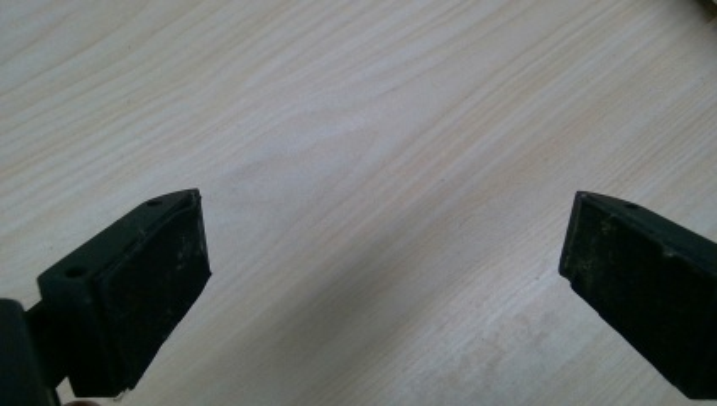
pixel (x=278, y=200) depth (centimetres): 16.5
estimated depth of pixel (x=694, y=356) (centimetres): 6.4
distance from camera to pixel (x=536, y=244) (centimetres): 16.8
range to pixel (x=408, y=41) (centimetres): 18.9
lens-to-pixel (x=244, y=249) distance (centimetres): 16.0
